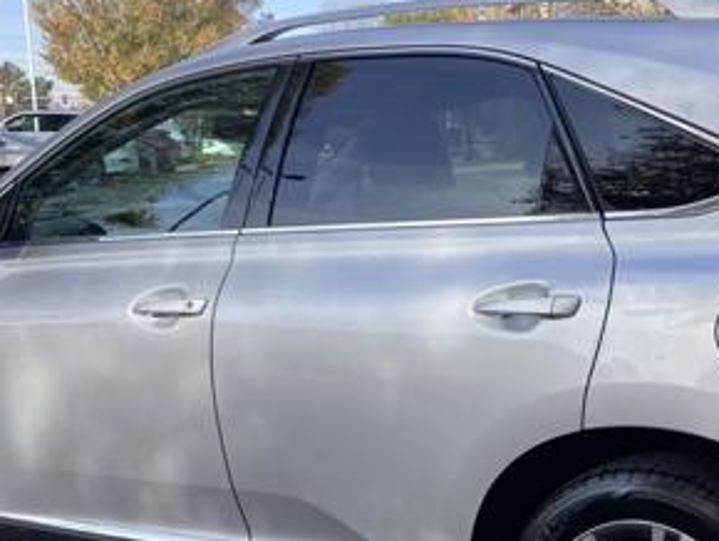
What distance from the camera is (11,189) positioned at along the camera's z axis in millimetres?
4203

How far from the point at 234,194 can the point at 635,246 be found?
1.25 metres

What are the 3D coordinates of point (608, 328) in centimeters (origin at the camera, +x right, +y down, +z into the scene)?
(54, 12, 287)

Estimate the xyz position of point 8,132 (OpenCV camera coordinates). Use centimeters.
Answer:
(-717, -278, 2900)

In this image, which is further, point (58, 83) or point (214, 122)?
point (58, 83)

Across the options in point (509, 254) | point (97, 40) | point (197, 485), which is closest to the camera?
point (509, 254)

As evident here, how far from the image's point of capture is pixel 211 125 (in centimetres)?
386

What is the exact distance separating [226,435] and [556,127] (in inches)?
46.2

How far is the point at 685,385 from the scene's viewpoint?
2.75 metres

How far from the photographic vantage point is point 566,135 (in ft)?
10.3

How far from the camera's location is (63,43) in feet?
160

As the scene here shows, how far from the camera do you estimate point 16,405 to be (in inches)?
158

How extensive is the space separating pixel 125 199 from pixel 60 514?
94 centimetres

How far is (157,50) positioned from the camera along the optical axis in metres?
47.1

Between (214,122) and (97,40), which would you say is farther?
(97,40)

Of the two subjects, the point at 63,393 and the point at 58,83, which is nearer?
the point at 63,393

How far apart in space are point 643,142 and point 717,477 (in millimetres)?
785

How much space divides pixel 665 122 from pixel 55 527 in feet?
7.16

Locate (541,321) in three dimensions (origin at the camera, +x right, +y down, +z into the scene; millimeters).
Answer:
(407, 112, 2964)

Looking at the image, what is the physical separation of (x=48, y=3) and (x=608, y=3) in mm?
47777

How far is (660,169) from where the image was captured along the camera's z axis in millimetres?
2997

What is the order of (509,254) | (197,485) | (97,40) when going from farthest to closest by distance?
(97,40) → (197,485) → (509,254)

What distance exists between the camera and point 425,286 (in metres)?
3.18
